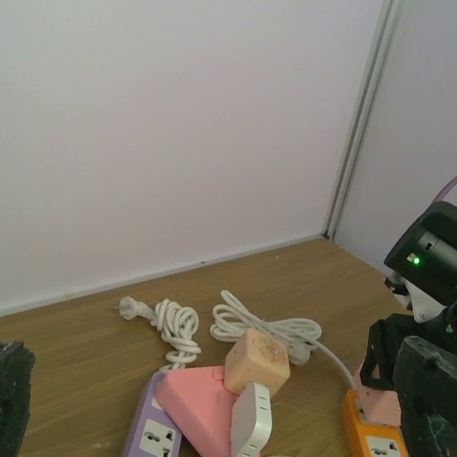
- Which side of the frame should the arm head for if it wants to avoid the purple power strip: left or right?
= right
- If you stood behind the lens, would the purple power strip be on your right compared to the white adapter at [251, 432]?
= no
